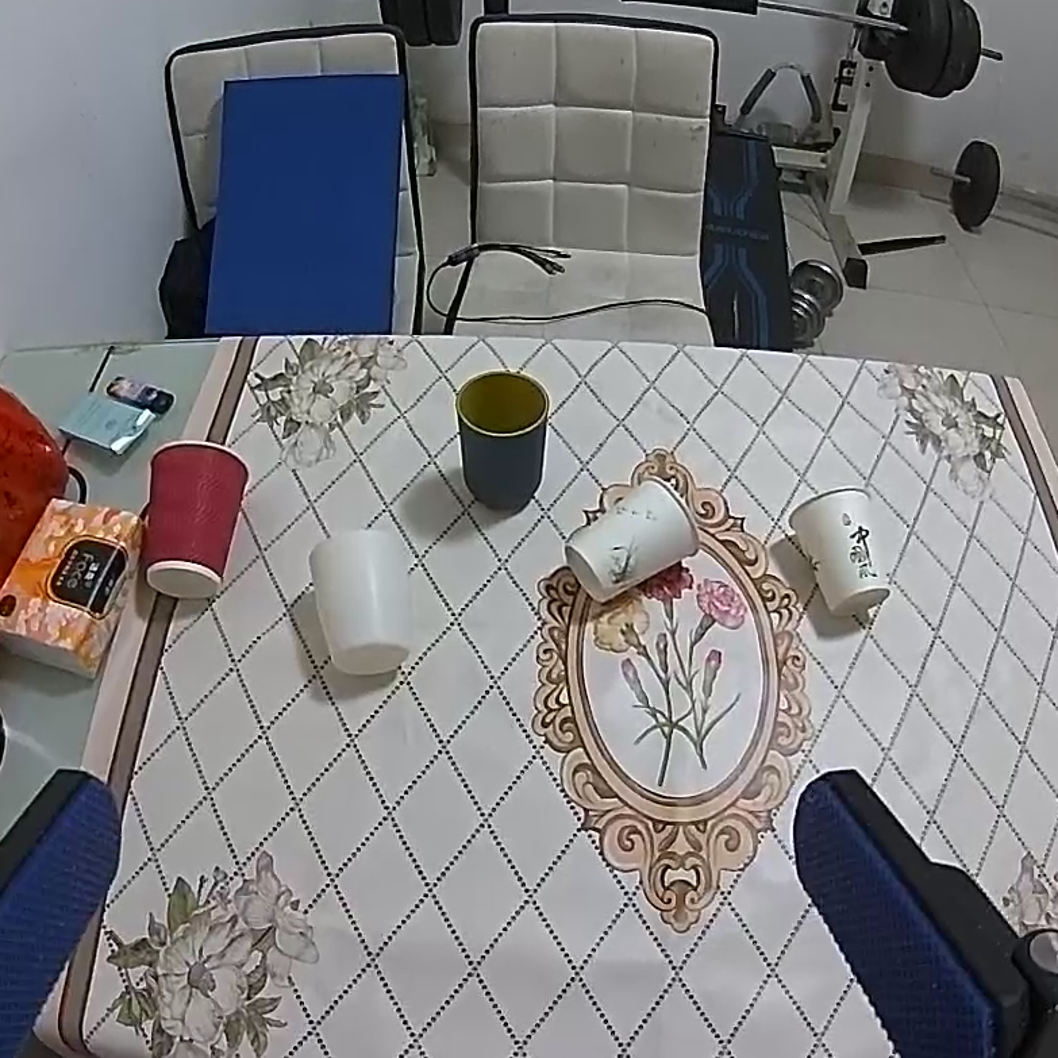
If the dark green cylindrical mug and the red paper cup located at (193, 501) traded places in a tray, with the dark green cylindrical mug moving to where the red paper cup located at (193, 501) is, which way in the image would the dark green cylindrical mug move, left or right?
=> Left.
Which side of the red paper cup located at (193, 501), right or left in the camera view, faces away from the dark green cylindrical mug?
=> Left.
